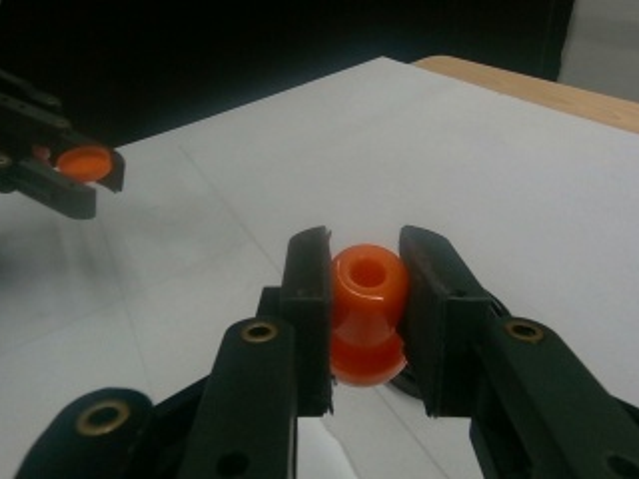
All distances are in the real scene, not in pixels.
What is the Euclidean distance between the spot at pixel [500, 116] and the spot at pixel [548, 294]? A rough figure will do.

9 in

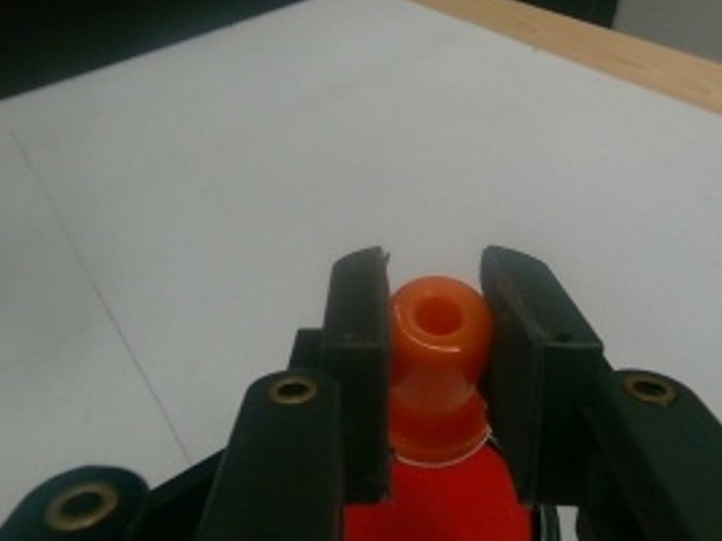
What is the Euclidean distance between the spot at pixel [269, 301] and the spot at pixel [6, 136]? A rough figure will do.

9 in

